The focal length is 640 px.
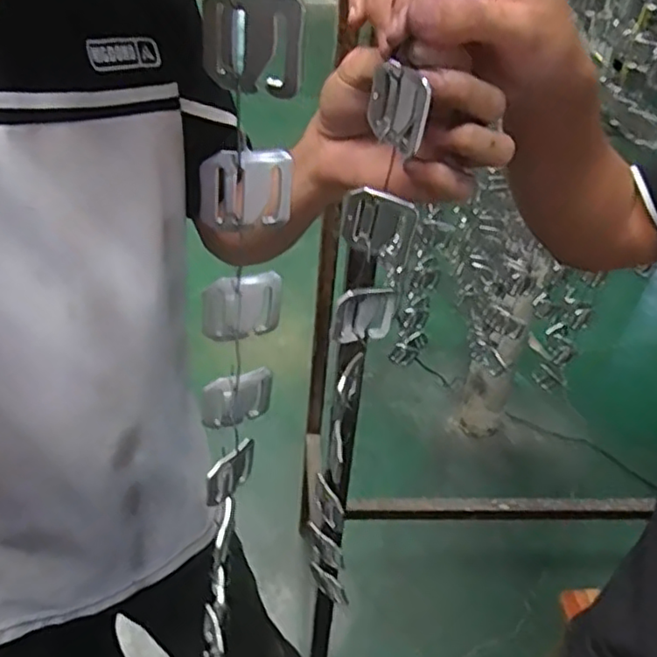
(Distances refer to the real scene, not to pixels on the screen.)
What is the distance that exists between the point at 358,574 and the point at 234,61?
5.137 feet

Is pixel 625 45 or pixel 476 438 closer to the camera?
pixel 625 45

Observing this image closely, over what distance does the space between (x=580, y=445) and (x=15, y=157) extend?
6.408 ft

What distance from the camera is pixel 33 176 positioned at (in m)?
0.436

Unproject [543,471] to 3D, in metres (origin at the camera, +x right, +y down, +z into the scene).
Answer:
(0.627, 0.415, 1.899)

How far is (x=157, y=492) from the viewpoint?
2.016 ft

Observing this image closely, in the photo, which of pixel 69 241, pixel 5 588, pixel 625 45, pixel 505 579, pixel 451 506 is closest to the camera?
pixel 69 241

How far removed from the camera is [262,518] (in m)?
1.471

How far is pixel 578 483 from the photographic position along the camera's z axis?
1.920 m

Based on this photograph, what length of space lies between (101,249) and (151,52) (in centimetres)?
16.4

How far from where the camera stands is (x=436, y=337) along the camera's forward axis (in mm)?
2244

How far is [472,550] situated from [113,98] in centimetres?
148.3

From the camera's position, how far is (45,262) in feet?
1.513

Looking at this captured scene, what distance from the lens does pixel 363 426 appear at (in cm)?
208.3

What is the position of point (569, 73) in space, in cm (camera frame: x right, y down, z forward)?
(12.9, -13.7, 34.7)

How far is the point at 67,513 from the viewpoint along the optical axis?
549mm

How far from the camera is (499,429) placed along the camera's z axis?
190.4cm

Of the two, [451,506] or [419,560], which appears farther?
[419,560]

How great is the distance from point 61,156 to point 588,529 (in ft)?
4.883

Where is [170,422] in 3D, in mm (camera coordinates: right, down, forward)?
(-146, 86, 594)

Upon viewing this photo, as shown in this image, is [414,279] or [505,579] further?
[505,579]

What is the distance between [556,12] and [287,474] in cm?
126.8

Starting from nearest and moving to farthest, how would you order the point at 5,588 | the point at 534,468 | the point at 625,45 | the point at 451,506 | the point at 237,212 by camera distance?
the point at 237,212 < the point at 5,588 < the point at 625,45 < the point at 451,506 < the point at 534,468
